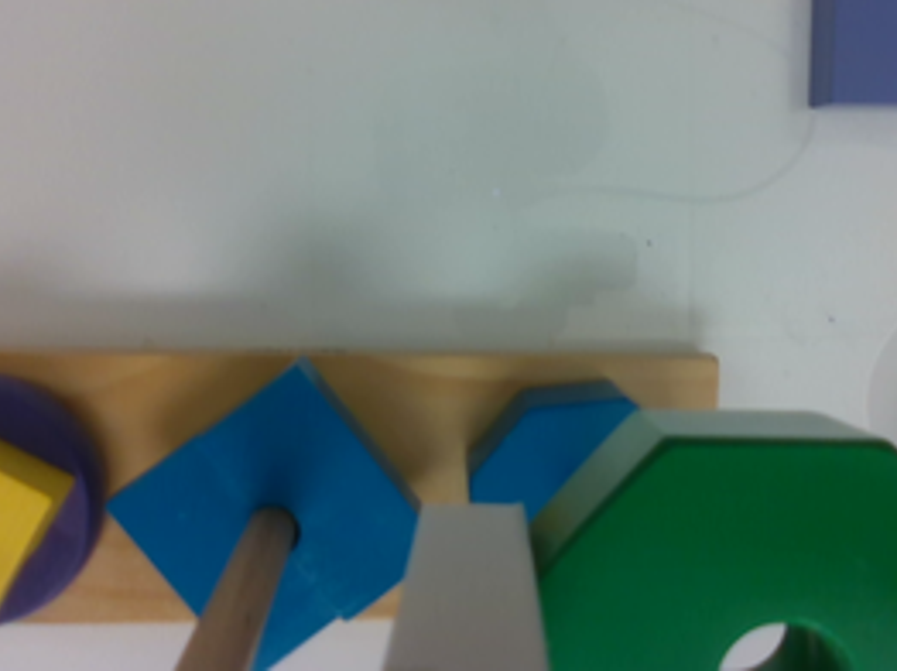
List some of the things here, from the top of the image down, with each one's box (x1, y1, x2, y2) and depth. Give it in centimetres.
1. blue square block: [110, 359, 418, 668], 29.5 cm
2. blue square block: [469, 380, 637, 520], 30.9 cm

